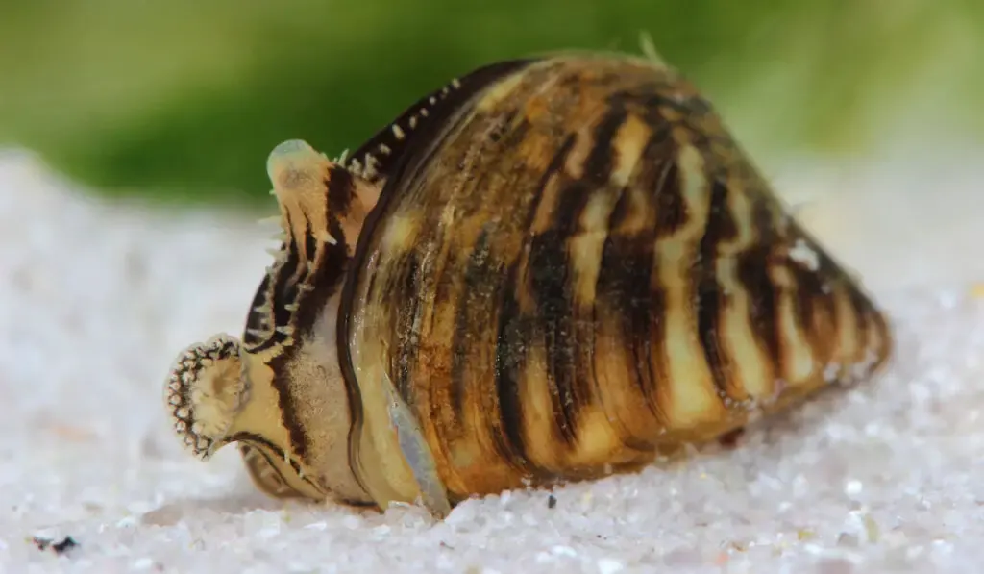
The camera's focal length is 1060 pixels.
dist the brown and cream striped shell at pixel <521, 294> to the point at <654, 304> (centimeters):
0.6
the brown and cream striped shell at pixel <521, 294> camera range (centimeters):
4.0
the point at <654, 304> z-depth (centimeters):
4.2
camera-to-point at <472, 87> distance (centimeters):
4.2
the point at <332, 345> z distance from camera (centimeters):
3.9
